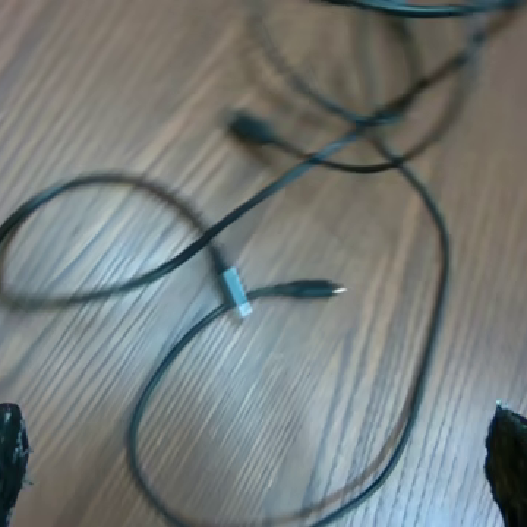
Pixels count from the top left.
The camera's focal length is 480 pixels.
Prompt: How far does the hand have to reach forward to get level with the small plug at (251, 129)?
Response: 24 cm forward.

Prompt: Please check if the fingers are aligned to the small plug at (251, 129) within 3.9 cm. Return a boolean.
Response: true

